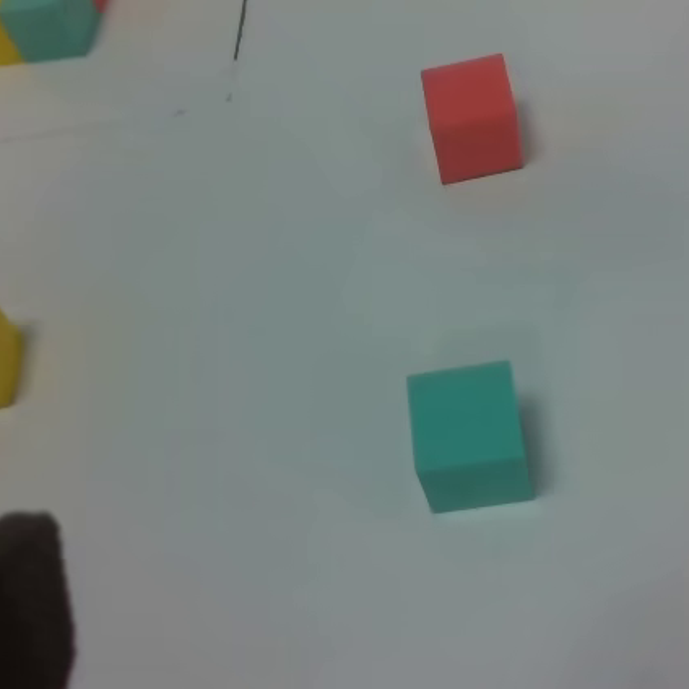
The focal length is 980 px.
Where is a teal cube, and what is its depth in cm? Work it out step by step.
Position in the image: (470, 436)
Opposite edges: (457, 367), (479, 507)
Span in pixels = √((479 - 457)² + (507 - 367)²) = 142 px
Real span ≈ 5.2 cm
Distance = focal length · real span / span in pixels = 980 · 5.2 / 142 = 35.9 cm
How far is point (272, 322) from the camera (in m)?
0.440
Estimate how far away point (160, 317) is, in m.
0.454
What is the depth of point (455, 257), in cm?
44.4
